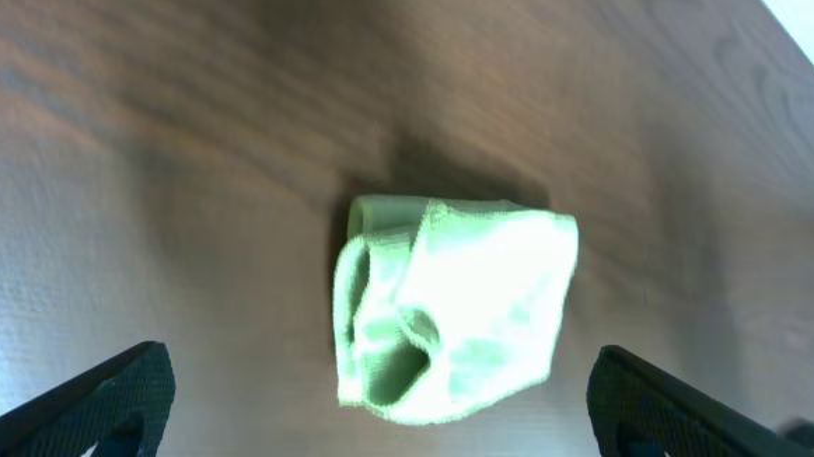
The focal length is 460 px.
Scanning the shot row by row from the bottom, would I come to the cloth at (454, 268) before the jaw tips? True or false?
False.
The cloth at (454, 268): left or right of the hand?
My answer: right.
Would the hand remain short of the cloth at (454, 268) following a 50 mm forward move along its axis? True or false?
True
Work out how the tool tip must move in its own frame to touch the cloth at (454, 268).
Go 37 mm right, 46 mm down and 105 mm forward.
